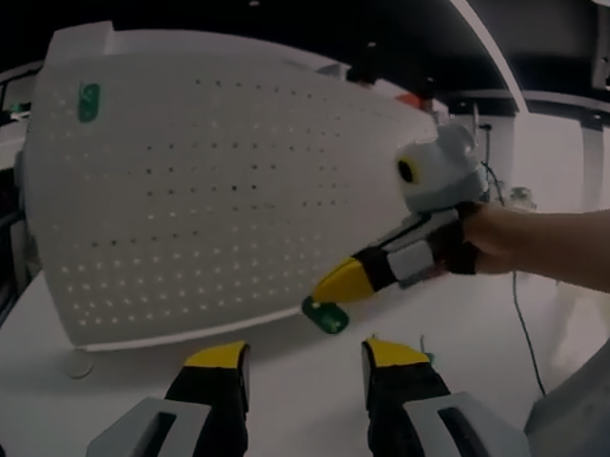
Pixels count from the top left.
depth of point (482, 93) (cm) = 329
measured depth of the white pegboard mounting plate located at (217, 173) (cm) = 28
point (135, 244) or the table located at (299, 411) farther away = point (135, 244)
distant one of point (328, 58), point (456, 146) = point (328, 58)
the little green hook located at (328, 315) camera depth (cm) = 19
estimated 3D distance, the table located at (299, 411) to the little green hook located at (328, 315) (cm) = 12
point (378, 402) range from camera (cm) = 7
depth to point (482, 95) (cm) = 336
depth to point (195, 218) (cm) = 28
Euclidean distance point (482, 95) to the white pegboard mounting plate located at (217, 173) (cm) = 523
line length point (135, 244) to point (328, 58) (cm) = 348
